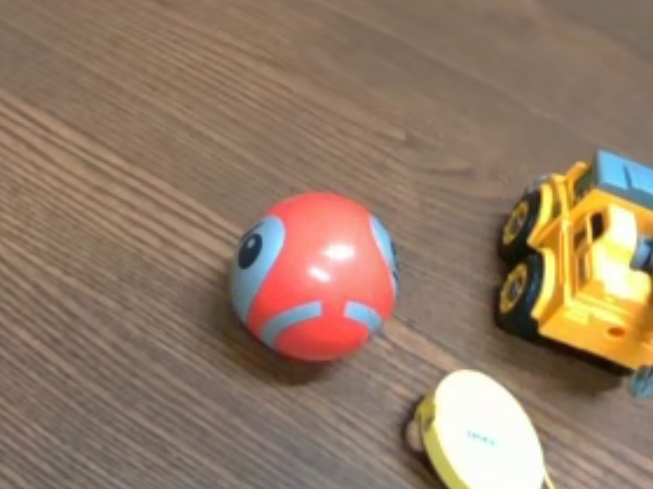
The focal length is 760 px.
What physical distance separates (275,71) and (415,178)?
0.317 ft

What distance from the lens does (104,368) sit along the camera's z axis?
0.829ft

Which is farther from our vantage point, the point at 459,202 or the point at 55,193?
the point at 459,202

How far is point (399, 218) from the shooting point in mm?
356

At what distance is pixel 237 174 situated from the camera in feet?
1.11

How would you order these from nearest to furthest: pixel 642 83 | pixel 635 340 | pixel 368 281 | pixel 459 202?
pixel 368 281 → pixel 635 340 → pixel 459 202 → pixel 642 83

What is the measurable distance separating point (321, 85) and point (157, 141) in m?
0.11

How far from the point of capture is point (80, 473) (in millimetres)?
227

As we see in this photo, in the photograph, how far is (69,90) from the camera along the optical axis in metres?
0.34

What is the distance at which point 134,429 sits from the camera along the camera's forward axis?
24.2cm

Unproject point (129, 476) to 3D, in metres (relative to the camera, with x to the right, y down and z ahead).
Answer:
(-0.060, 0.071, 0.231)

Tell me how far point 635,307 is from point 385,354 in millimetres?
94

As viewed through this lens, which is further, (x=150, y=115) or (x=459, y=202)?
(x=459, y=202)

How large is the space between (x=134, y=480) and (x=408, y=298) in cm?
13.9

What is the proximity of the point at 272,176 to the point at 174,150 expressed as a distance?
0.05 meters

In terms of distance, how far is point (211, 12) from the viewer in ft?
1.38

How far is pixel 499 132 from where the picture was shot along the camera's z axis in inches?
17.09

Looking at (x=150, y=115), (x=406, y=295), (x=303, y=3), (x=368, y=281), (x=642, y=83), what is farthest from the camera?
(x=642, y=83)

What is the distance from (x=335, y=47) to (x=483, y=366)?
0.21m

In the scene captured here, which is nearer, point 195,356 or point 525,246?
point 195,356

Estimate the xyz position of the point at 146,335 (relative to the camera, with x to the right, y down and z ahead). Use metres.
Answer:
(-0.064, 0.032, 0.267)

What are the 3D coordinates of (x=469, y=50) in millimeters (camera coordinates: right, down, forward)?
(91, -125, 492)

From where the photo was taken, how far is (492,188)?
397 mm
